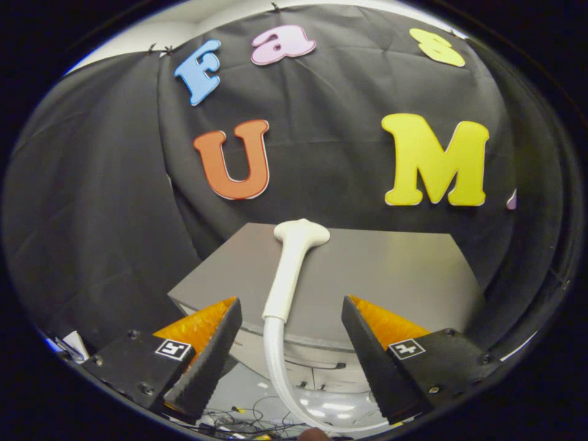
### 40 centimetres: is the white garment steamer wand at (290, 269) farther than that from the camera?
No.

### 20 centimetres: is the grey table at (388, 269) farther than that from the camera?
Yes.

### 20 centimetres: is pixel (203, 335) farther than that from the camera?
No.

### 30 centimetres: is pixel (163, 102) farther than that from the camera?
Yes.

